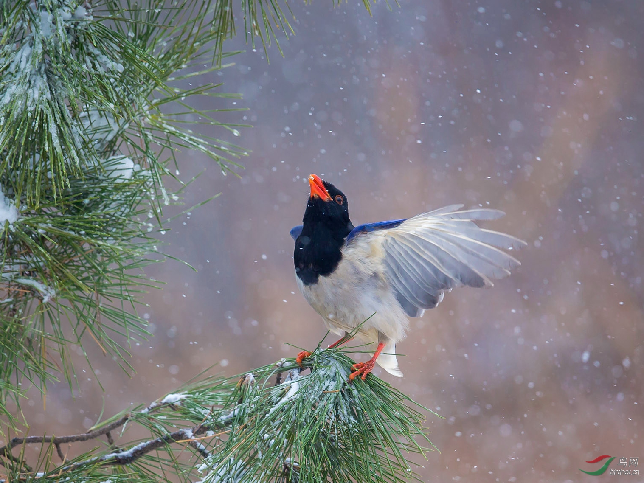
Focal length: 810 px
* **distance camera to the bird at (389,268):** 33.3 inches
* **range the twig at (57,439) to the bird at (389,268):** 14.7 inches
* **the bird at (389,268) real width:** 9.4 inches
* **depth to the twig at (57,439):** 30.9 inches
